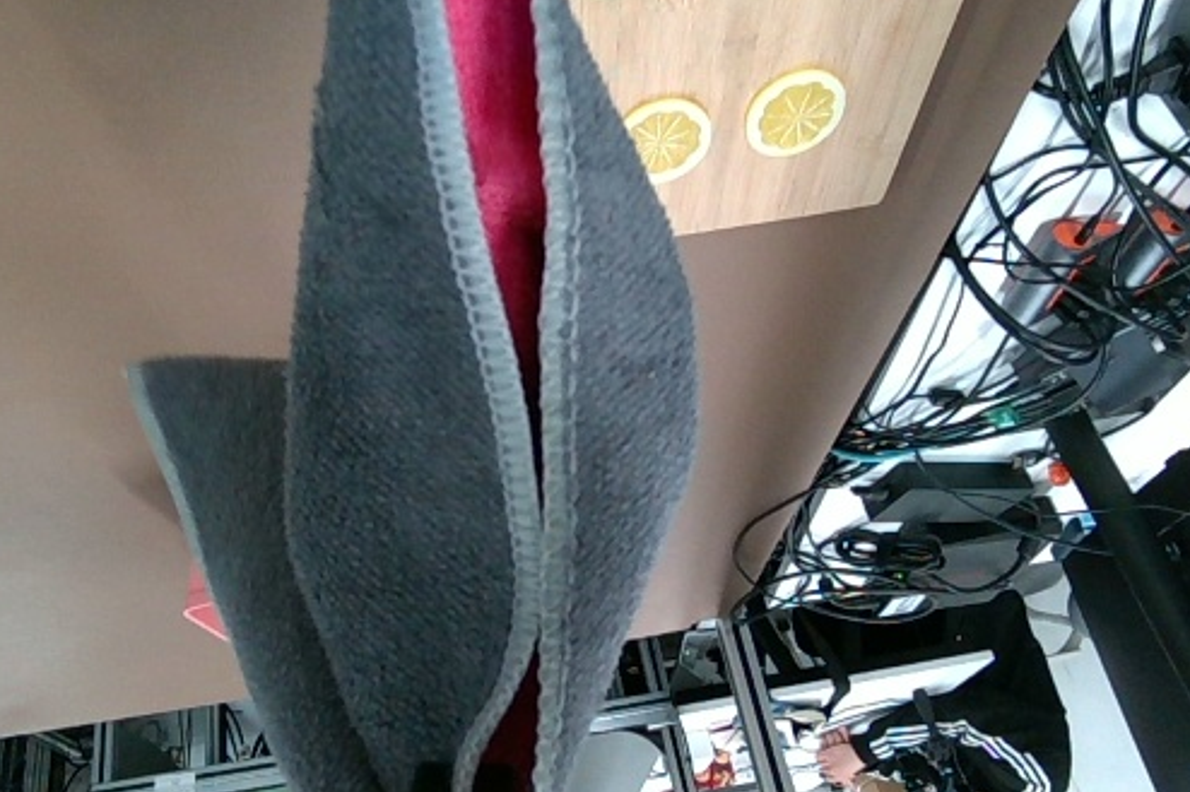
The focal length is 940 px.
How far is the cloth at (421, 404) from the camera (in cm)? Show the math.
Real size: about 13.7 cm
Edges: (279, 761), (574, 23)
Size in pixels = sqrt((574 - 279)^2 + (761 - 23)^2) = 795 px
Distance = focal length * real size / size in pixels = 940 * 13.7 / 795 = 16.2 cm
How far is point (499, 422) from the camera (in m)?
0.149
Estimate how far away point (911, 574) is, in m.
1.143
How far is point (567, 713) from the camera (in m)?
0.154
